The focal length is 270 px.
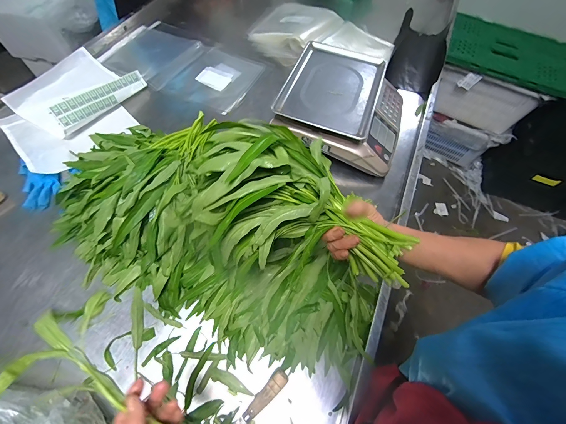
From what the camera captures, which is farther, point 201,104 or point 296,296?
point 201,104

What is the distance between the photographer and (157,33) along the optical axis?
3.141ft

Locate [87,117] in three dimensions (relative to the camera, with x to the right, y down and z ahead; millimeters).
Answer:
(-515, -250, 709)

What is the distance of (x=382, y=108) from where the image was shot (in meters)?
0.761

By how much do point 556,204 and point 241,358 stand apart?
1.945m

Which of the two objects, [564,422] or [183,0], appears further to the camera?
[183,0]

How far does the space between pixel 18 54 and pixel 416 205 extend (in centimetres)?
244.1

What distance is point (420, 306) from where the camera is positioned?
4.014ft

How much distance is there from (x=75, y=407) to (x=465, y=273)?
61.9 cm

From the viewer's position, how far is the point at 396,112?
0.788 meters

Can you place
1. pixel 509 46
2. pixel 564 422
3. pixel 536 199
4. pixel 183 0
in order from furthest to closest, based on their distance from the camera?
pixel 536 199 > pixel 509 46 > pixel 183 0 > pixel 564 422

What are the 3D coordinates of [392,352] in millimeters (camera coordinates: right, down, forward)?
(490, 630, 1206)

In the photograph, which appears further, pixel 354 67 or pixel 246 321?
pixel 354 67

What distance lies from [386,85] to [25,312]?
1038 mm

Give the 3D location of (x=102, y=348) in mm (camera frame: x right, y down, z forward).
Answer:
(-342, 259, 509)

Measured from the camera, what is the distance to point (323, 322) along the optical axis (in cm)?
53.1

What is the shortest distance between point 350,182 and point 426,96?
17.86 inches

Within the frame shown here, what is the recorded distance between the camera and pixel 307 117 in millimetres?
658

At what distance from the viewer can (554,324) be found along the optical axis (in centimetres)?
19.4

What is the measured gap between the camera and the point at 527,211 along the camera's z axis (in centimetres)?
160.0

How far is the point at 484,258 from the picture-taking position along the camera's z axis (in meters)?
0.379

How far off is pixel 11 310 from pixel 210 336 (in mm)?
393

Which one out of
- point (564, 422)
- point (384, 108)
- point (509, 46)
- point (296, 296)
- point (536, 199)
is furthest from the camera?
point (536, 199)
